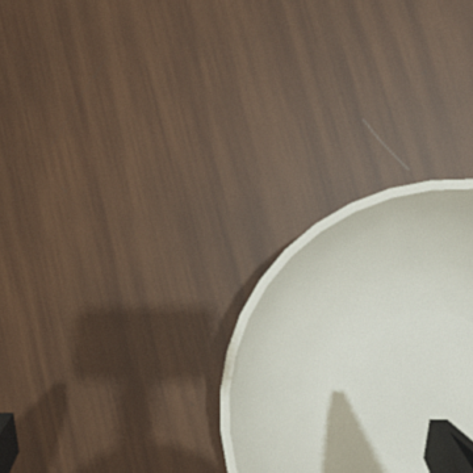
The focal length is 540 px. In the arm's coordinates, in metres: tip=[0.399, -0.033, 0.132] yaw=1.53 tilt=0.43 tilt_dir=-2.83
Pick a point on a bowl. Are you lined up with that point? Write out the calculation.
Bowl: pixel (439, 337)
Where the gripper would land: (243, 393)
Gap right in the image ≈ 0.074 m
Gap up in the image ≈ 0.018 m
Image right, in the arm's axes = (cos(yaw), sin(yaw)) = (cos(1.53), sin(1.53)) = (0.041, 0.999)
Image up, in the arm's axes = (-sin(yaw), cos(yaw)) = (-0.999, 0.041)
Move = gap right × image right + gap up × image up = 0.074 × (0.041, 0.999) + 0.018 × (-0.999, 0.041) = (-0.015, 0.075) m
Goal = tip + move = (0.399, -0.033) + (-0.015, 0.075) = (0.384, 0.042) m
Distance to move = √((-0.015)² + 0.075²) = 0.076 m
Lined up (within 0.02 m)? 0.076 ≥ 0.02, so no
